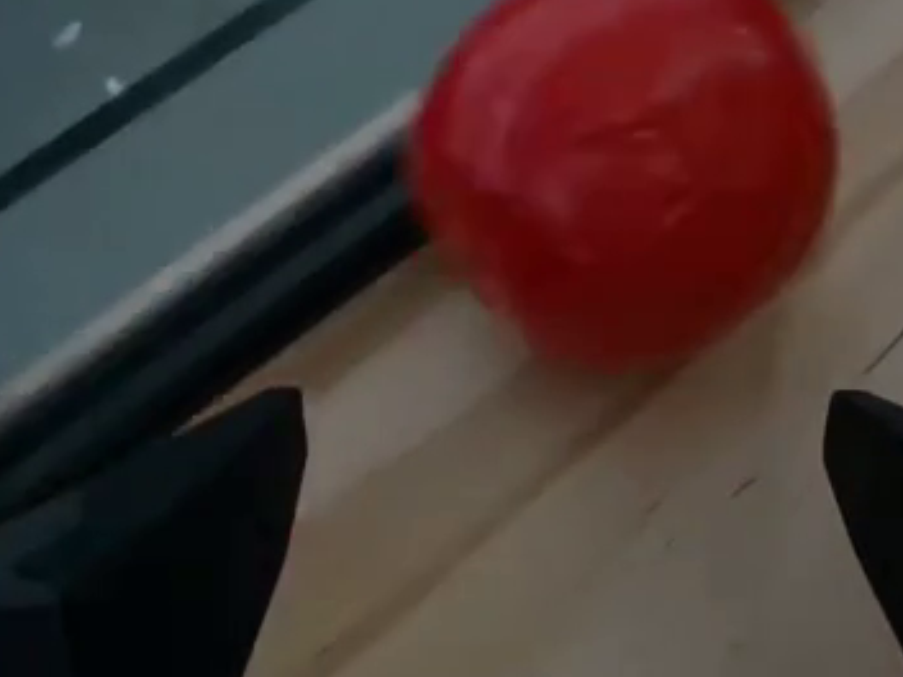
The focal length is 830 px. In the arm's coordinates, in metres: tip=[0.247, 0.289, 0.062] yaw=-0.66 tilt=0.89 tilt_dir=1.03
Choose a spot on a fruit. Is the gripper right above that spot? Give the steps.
Fruit: at (627, 147)
Going straight down, the gripper lands at: (607, 544)
Offset right in the image ≈ 0.010 m
Offset up in the image ≈ 0.043 m
Image right, in the arm's axes = (cos(yaw), sin(yaw)) = (cos(-0.66), sin(-0.66)) = (0.790, -0.613)
Image up, in the arm's axes = (-sin(yaw), cos(yaw)) = (0.613, 0.790)
Move = offset right * image right + offset up * image up = 0.010 * (0.790, -0.613) + 0.043 * (0.613, 0.790) = (0.034, 0.028) m
Goal = tip + move = (0.247, 0.289) + (0.034, 0.028) = (0.281, 0.317) m
Distance to move = sqrt(0.034^2 + 0.028^2) = 0.044 m
Lined up (within 0.02 m)? 0.044 >= 0.02, so no
